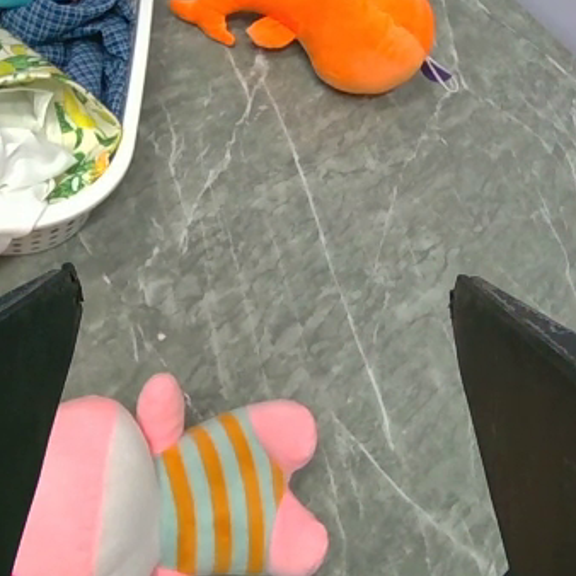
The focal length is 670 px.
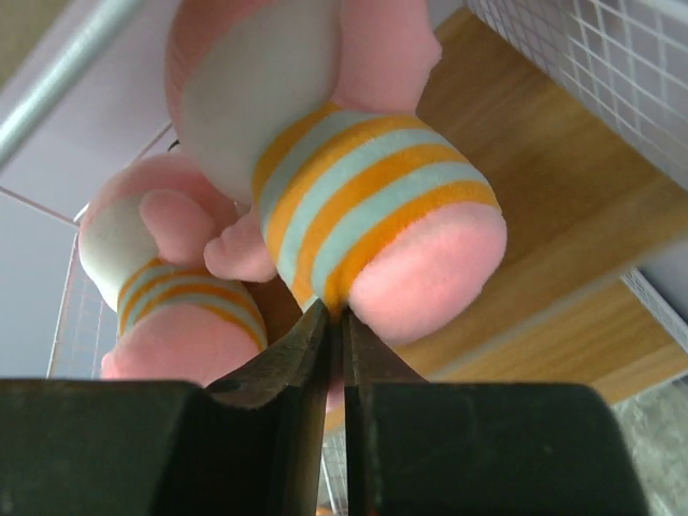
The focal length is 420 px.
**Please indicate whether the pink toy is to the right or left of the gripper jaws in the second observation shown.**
left

